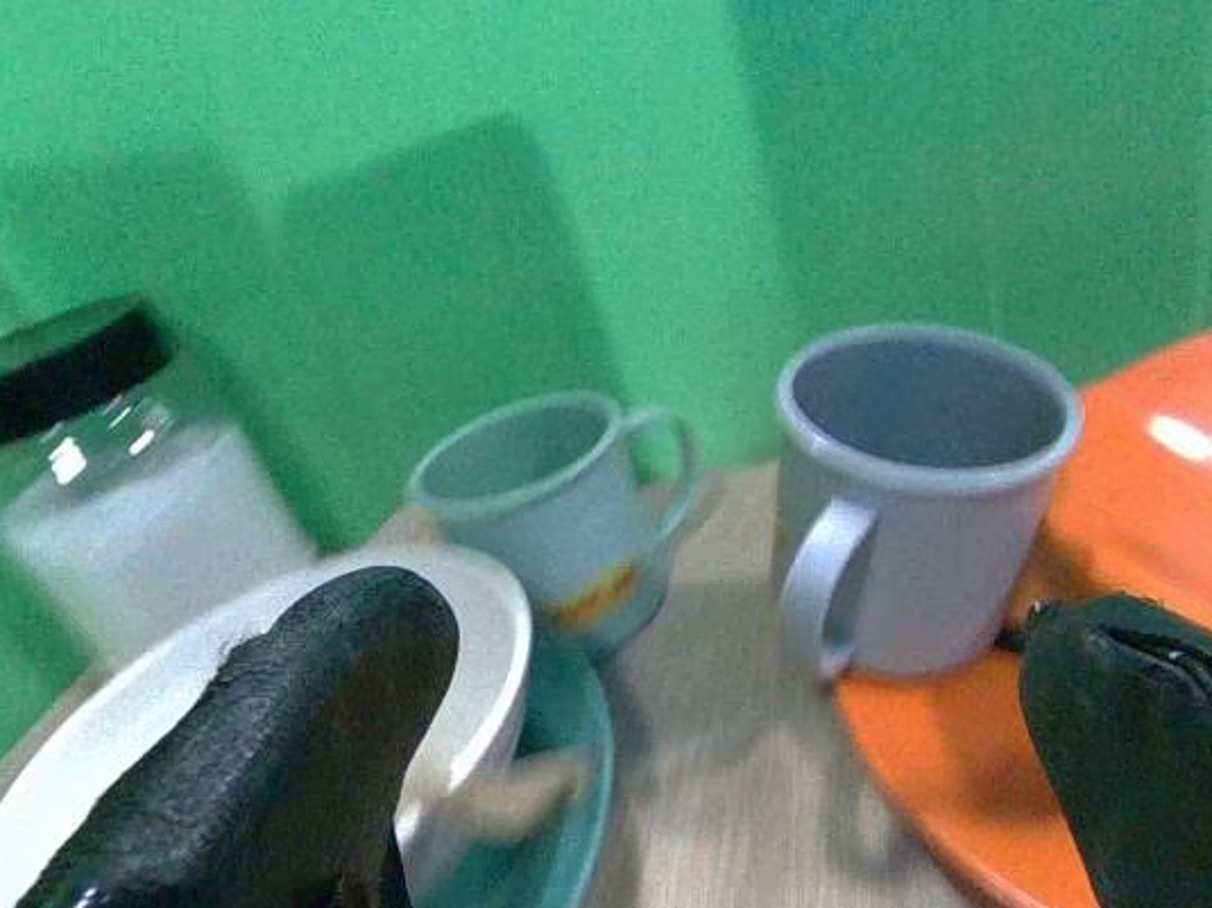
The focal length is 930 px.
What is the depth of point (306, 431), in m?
0.436
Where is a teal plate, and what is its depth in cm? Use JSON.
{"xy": [526, 906], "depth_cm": 23.9}
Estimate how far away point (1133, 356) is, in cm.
38.9
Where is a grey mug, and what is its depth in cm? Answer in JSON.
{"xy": [925, 485], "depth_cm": 22.4}
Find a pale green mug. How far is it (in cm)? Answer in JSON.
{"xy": [572, 508], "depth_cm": 31.8}
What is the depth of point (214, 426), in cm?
39.0
